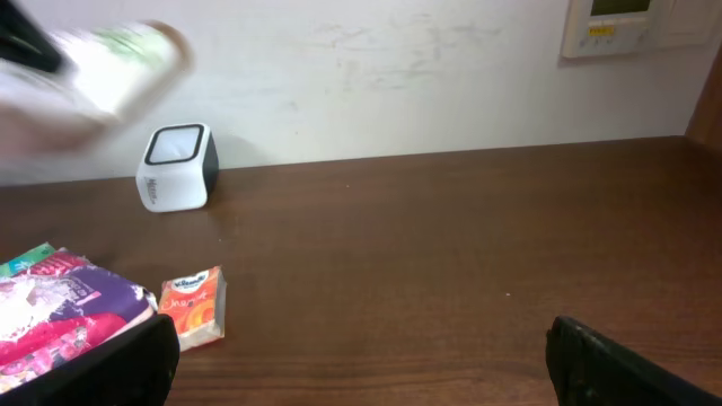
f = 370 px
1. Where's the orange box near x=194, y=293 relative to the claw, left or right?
left
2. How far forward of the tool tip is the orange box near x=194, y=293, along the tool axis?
189 millimeters
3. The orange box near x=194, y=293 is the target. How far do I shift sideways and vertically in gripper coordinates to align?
147 millimeters left and 139 millimeters down
